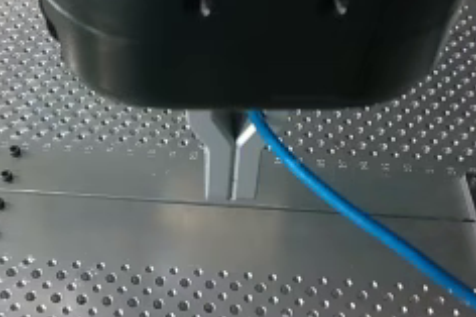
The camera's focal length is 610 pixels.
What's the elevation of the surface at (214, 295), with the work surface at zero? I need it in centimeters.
Approx. 0.0 centimeters
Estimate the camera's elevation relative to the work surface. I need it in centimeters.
Approx. 43.9 centimeters
